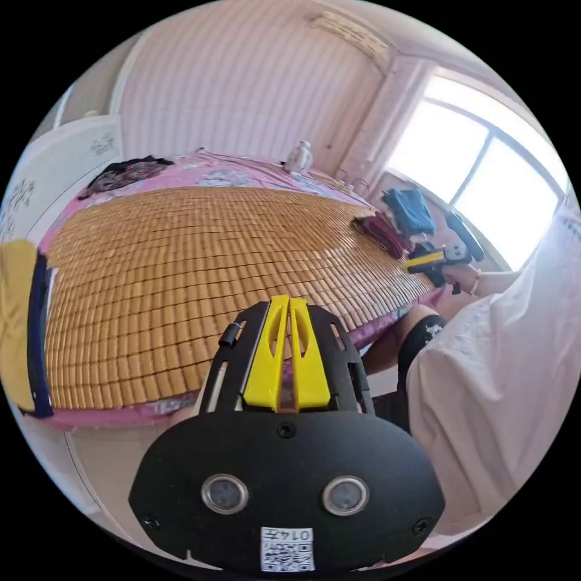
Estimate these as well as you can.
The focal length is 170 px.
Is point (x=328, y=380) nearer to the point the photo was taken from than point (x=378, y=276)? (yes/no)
Yes.
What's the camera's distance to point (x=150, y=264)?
About 329 millimetres.
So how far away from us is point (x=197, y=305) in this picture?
About 311 millimetres.
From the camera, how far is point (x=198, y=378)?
About 233 millimetres.
